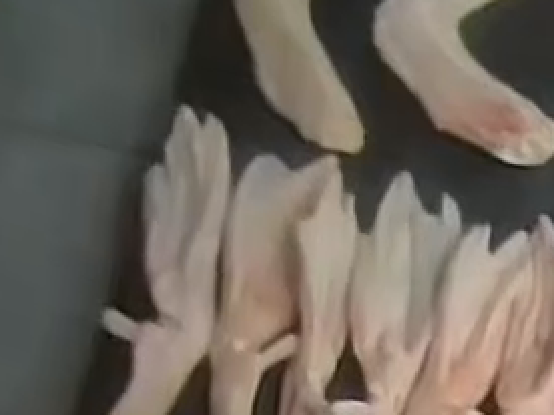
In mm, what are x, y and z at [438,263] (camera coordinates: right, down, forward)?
(69, 24, 596)

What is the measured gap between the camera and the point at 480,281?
0.584 meters

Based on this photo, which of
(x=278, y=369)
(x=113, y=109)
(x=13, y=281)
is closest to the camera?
(x=278, y=369)

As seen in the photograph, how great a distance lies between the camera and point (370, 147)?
0.621 metres

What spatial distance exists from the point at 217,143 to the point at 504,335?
0.494ft

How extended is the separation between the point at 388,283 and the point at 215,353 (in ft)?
0.258

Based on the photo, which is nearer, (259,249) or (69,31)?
(259,249)

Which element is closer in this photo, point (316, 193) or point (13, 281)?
point (316, 193)

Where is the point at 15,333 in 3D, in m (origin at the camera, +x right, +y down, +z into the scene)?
(-0.125, 0.060, 0.663)

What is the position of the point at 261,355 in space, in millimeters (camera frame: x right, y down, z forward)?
(-6, 61, 569)

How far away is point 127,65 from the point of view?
2.506 ft

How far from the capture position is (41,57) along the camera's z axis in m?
0.700

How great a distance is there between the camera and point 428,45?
0.620 meters

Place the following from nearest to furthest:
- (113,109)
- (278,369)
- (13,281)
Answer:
(278,369), (13,281), (113,109)

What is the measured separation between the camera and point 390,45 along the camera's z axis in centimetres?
62.0

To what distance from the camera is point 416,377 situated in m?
0.564

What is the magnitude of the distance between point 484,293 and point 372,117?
0.318 ft

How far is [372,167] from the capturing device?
61.9 centimetres

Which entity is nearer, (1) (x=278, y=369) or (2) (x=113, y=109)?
(1) (x=278, y=369)

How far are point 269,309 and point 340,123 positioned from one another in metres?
0.090

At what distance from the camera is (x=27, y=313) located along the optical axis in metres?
0.668

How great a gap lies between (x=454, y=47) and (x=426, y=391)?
157 millimetres
